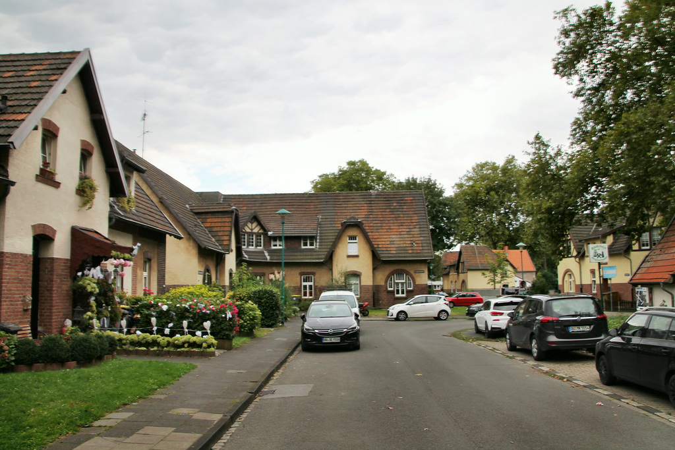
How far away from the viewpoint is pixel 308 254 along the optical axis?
41.9 metres

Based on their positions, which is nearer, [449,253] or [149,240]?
[149,240]

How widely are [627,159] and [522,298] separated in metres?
6.86

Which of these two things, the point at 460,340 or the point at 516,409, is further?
the point at 460,340

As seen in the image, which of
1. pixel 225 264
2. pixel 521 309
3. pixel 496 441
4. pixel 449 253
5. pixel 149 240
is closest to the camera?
pixel 496 441

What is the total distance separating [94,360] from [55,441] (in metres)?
4.62

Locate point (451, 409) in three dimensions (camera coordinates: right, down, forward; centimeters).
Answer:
(177, 285, 838)

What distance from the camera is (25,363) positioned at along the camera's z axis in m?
9.24

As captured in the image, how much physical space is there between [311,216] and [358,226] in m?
5.02

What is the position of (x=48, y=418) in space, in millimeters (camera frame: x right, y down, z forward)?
(-3545, 2377, 6656)

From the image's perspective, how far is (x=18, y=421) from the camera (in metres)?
6.37

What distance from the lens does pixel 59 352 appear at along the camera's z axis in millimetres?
9578

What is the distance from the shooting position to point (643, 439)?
667cm

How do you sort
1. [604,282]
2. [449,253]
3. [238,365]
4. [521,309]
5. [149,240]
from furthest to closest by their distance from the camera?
[449,253], [604,282], [149,240], [521,309], [238,365]

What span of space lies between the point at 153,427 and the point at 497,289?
182 feet

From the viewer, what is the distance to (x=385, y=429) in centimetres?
725

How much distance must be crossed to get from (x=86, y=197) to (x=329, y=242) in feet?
97.5

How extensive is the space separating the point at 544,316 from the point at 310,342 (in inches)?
268

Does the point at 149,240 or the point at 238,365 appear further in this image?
the point at 149,240

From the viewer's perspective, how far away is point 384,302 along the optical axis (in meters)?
41.3

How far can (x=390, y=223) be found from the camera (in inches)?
1711

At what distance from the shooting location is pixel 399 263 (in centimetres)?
4147

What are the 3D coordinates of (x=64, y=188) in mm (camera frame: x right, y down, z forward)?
(-6384, -849, 12711)
